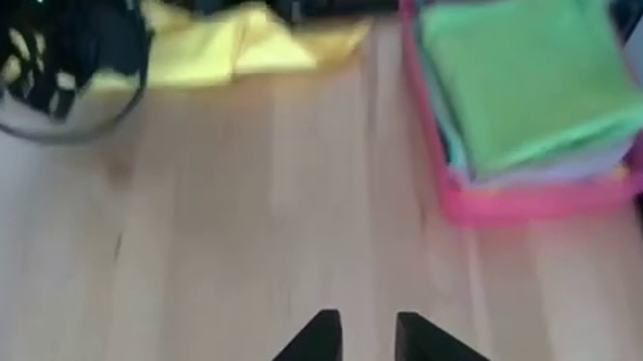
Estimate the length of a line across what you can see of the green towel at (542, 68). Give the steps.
True size ≈ 15.6 cm
Edges: (448, 92), (618, 49)
Size in the image = sqrt((618 - 448)^2 + (92 - 49)^2) = 175 px
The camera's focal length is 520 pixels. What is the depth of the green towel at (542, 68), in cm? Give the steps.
Distance = focal length * true size / size in the image = 520 * 15.6 / 175 = 46.4 cm
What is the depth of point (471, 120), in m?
0.444
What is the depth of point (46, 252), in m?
0.487
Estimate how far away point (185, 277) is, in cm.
46.6
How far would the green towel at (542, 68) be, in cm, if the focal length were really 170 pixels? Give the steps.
Distance = focal length * true size / size in the image = 170 * 15.6 / 175 = 15.2 cm
